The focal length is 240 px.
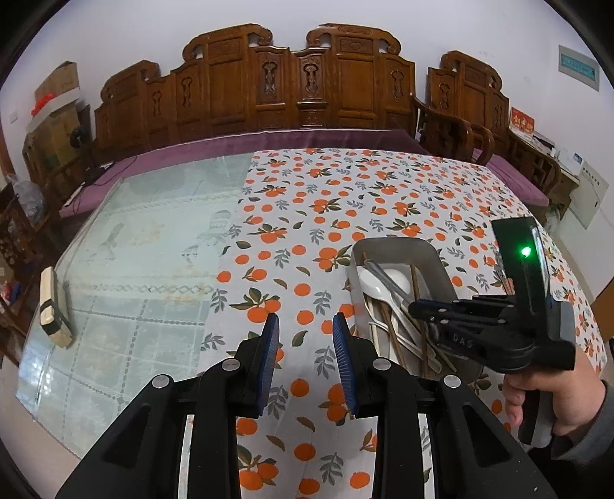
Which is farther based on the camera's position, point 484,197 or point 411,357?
point 484,197

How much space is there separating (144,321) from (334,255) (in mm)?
313

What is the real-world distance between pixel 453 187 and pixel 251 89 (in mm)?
1119

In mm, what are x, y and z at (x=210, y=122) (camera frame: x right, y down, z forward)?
(-543, -787, 1094)

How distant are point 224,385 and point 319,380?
7.68 inches

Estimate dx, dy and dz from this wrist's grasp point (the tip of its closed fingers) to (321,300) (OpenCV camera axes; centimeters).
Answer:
(1.9, 1.7, 17.7)

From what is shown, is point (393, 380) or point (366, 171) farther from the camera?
point (366, 171)

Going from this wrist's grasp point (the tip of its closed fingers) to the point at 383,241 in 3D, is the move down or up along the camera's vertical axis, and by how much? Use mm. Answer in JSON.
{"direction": "up", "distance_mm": 62}

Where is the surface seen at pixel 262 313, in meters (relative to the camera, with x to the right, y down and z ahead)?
(-0.056, 0.067, 0.295)

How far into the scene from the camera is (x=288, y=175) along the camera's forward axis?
1.749 ft

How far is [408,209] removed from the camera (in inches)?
17.41

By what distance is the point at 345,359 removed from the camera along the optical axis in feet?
0.30

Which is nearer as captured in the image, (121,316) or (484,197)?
(121,316)

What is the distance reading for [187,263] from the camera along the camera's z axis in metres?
0.36

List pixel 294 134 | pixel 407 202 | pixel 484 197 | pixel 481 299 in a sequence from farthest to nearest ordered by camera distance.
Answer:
pixel 294 134 > pixel 484 197 > pixel 407 202 > pixel 481 299

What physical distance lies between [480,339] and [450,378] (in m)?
0.09

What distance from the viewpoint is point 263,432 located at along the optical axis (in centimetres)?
19.7

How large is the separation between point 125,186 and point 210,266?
1.835ft

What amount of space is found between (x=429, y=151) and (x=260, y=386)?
1.22 metres

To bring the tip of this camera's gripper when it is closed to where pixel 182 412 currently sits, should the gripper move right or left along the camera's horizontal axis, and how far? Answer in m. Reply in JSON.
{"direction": "left", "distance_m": 0.044}

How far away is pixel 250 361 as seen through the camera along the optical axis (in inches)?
3.38

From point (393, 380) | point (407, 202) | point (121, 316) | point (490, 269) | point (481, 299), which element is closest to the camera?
point (393, 380)

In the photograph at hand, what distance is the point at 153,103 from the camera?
97.1cm

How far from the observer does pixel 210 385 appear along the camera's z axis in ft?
0.22

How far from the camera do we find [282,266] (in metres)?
0.35

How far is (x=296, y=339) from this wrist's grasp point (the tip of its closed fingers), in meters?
0.15

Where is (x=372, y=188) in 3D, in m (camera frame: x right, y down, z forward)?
(0.148, -0.162, 0.495)
